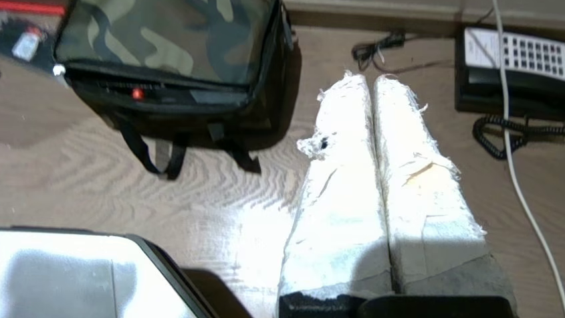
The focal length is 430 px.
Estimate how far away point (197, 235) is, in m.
0.719
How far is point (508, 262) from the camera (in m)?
0.710
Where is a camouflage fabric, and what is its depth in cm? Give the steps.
Position in the image: (172, 23)
Edges: (70, 11), (263, 35)
Apparent size = √((263 − 70)² + (35 − 11)²) = 194 px
Real size ≈ 30.4 cm
Distance = focal length × real size ÷ apparent size = 430 × 30.4 ÷ 194 = 67.4 cm
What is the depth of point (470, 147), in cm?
78.2
